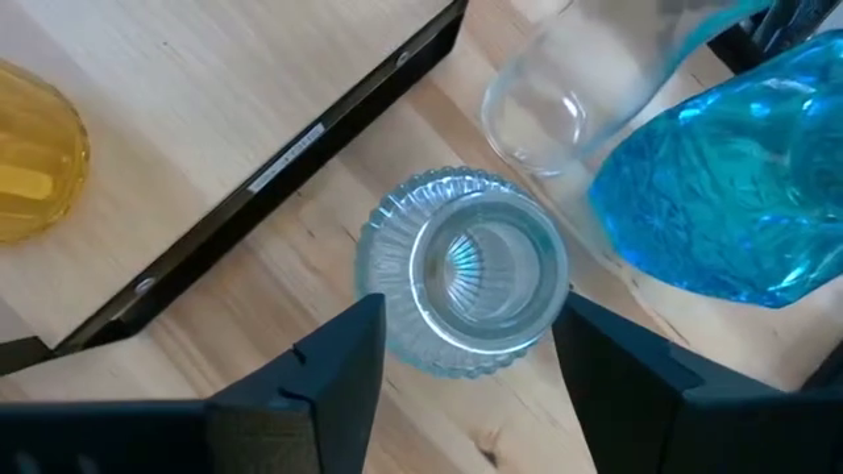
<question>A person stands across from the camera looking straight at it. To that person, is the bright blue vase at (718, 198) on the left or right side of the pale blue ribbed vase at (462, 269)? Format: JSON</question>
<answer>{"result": "left"}</answer>
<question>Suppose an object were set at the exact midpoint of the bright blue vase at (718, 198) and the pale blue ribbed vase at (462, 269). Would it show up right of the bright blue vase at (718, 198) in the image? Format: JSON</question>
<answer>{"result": "no"}</answer>
